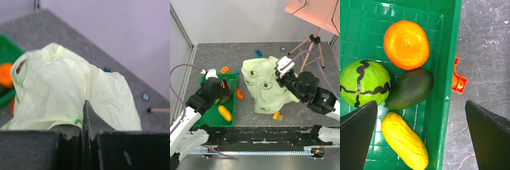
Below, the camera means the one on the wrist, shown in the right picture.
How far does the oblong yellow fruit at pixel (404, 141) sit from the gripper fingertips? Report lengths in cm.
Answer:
Around 13.7 centimeters
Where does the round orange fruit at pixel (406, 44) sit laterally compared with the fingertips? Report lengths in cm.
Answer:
2.5 centimeters left
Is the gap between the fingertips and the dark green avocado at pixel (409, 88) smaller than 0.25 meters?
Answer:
Yes
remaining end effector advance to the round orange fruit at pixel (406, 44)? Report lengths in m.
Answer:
Around 0.131 meters
